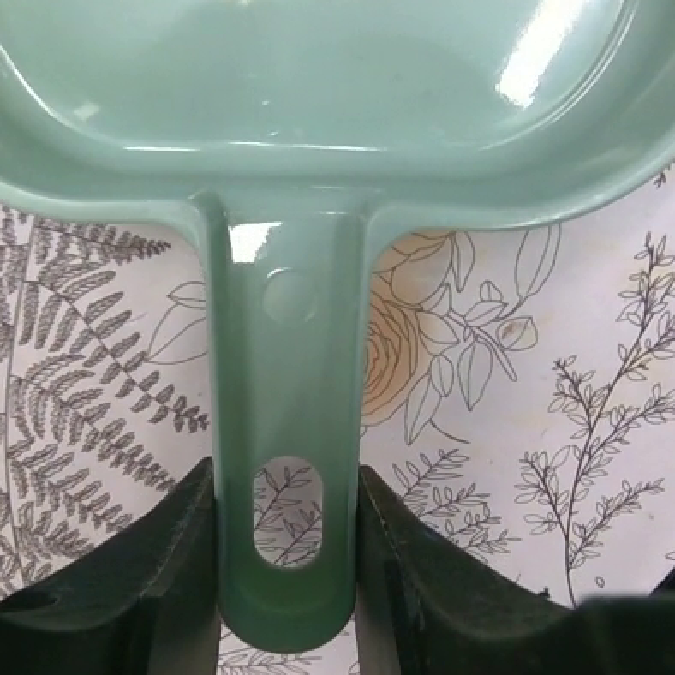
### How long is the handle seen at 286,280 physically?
8.1 cm

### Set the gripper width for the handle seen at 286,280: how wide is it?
2.6 cm

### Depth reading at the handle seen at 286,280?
11.2 cm

